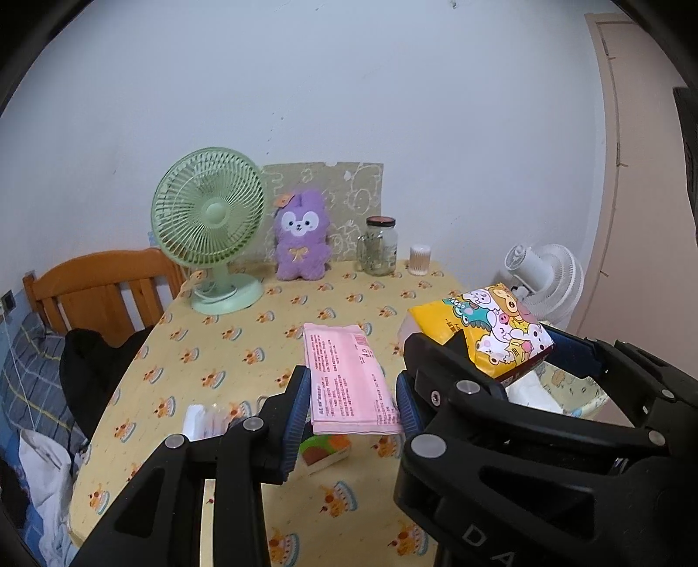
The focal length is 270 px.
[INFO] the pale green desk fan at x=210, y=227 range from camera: 38.4 cm
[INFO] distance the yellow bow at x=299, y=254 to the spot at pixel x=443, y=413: 58.0 cm
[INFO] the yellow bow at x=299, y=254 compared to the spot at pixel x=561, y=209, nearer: the yellow bow at x=299, y=254
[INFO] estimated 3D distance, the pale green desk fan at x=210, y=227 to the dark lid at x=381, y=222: 38.2 cm
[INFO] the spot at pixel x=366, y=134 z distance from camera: 59.5 cm
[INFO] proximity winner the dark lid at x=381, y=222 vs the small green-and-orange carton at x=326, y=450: the small green-and-orange carton
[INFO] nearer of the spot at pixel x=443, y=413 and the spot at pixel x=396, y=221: the spot at pixel x=443, y=413
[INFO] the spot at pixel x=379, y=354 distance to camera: 41.0 cm
